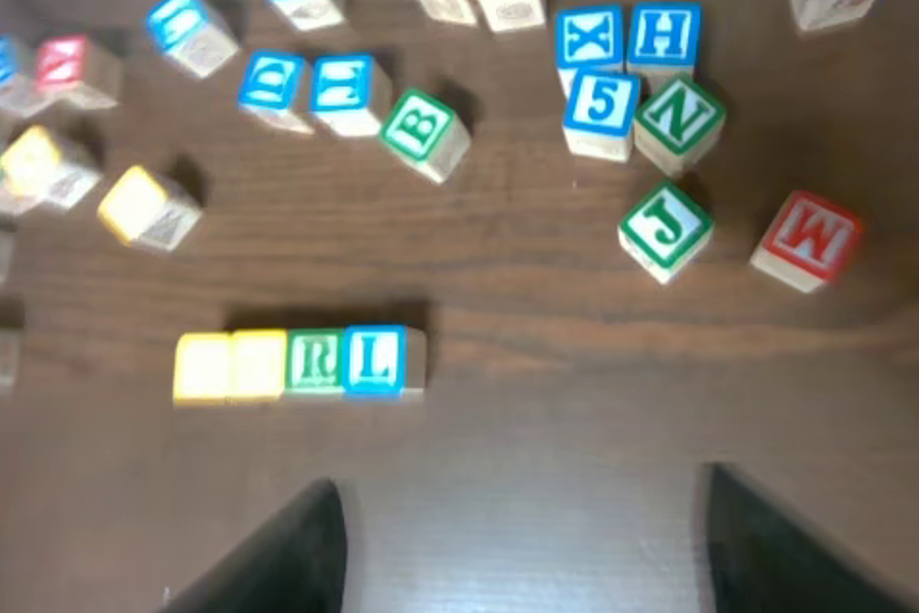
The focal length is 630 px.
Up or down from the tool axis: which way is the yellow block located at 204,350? Down.
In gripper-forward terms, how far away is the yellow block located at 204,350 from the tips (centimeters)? Roughly 19.5 centimeters.
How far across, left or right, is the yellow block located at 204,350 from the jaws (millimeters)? Left 151 millimeters.
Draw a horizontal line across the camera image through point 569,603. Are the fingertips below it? No.
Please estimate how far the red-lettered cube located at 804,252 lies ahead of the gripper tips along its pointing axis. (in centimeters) Roughly 16.7 centimeters.
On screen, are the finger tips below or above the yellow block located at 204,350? Below.
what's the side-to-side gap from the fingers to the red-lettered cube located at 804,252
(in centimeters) Right 11.9 centimeters.
